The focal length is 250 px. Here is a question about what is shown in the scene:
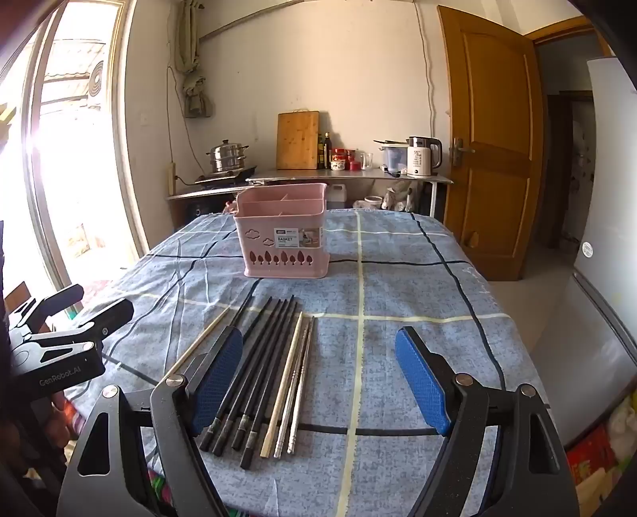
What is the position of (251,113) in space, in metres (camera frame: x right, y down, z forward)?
(-0.500, -1.173, 1.559)

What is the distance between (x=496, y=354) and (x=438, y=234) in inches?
15.16

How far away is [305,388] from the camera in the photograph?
0.728 feet

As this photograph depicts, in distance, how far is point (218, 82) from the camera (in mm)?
1428

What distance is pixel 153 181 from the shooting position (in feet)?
4.244

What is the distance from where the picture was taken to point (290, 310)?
13.14 inches

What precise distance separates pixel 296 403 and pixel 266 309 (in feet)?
0.520

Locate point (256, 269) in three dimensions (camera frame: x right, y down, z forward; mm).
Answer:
(-103, 3, 415)

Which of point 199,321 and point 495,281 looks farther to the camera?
point 495,281

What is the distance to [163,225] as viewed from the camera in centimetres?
146.0

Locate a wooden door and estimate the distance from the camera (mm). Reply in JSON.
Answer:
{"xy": [494, 151], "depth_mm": 1100}

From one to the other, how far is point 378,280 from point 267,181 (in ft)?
3.898

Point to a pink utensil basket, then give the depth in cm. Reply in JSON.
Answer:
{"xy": [281, 237], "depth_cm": 38.1}

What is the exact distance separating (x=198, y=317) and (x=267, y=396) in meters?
0.173

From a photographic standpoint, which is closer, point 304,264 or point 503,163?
point 304,264

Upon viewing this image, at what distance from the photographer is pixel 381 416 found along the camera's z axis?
0.186 meters

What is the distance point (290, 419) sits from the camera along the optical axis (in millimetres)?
192

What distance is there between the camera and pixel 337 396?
21.2 cm

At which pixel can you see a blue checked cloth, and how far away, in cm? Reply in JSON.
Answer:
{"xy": [398, 286], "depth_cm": 35.9}

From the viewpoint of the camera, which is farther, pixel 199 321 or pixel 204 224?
pixel 204 224
